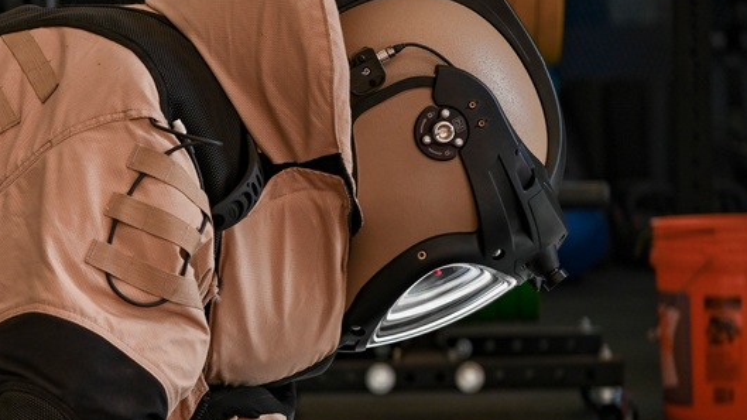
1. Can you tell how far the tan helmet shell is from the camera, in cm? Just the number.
200
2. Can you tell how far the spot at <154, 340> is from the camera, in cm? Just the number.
186
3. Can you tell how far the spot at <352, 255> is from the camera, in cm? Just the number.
204
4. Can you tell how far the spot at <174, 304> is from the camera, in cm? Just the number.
187
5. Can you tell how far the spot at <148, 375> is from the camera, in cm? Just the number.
185
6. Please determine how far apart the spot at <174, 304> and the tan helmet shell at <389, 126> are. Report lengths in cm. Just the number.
29
